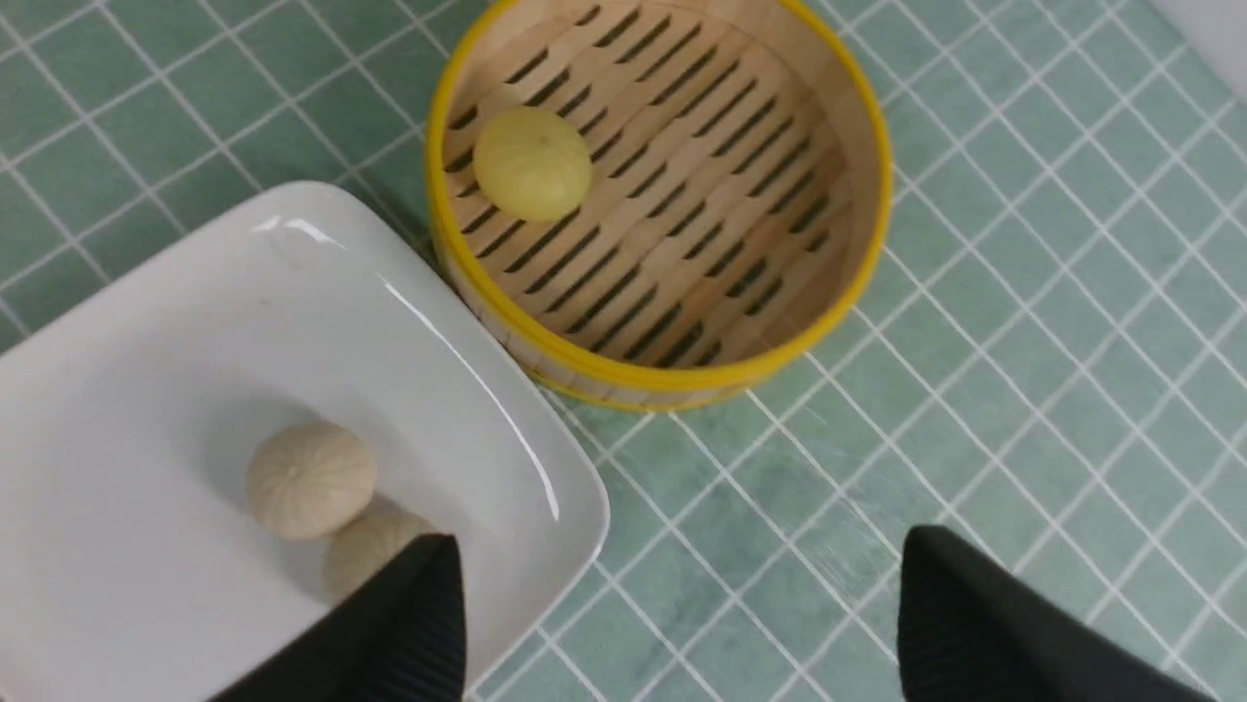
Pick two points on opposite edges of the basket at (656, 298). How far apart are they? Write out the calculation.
Physical span ≈ 21.8 cm
Edges: (431, 204), (888, 204)
Apparent span = 888 - 431 = 457 px
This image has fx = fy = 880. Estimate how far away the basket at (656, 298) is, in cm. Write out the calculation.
Depth = focal length · physical span / apparent span = 880 · 21.8 / 457 = 42.0 cm
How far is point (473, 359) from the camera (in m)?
0.428
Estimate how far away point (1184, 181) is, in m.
0.556
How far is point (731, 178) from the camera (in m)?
0.464
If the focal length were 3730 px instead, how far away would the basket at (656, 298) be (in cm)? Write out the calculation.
Depth = focal length · physical span / apparent span = 3730 · 21.8 / 457 = 177.9 cm
